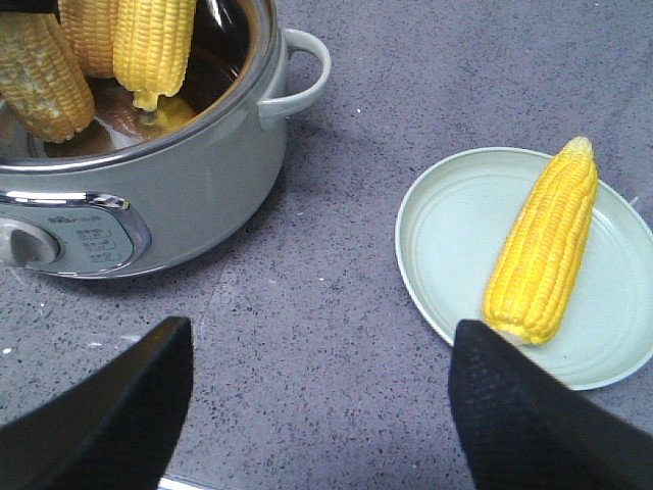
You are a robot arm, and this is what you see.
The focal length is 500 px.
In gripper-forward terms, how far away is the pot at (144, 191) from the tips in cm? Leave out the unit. 16.3
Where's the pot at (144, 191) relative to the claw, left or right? left
